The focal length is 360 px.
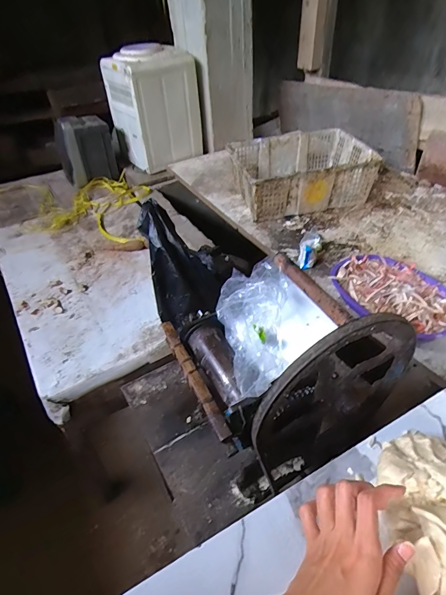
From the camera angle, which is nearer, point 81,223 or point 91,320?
point 91,320

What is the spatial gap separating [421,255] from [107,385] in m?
0.94

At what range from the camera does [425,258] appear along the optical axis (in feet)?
3.41

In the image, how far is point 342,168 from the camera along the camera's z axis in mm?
1165

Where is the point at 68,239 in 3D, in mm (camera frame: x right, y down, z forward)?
(-549, -205, 1269)

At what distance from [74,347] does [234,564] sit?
2.242 ft

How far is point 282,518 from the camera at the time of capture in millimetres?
376

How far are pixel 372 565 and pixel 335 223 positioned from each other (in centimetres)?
107.2

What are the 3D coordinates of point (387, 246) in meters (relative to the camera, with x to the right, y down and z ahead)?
(0.506, -0.155, 1.099)

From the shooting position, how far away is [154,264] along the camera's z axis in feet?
2.79

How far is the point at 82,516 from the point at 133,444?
0.26m

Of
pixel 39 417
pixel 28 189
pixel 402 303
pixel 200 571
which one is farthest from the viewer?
pixel 28 189

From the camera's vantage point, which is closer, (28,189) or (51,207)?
(51,207)

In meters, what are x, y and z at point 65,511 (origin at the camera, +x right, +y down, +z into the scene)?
(-0.533, 0.721, 1.209)

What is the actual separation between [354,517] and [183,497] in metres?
0.39

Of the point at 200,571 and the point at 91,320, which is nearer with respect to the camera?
the point at 200,571

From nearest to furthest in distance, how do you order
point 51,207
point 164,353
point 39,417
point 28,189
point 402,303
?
point 402,303, point 164,353, point 39,417, point 51,207, point 28,189

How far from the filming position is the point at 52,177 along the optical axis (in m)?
1.71

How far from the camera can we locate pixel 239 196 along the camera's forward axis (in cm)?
135.6

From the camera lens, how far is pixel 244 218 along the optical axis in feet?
4.13

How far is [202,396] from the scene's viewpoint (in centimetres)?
48.5

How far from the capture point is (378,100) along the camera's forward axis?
1.43 meters

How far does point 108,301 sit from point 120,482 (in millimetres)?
673
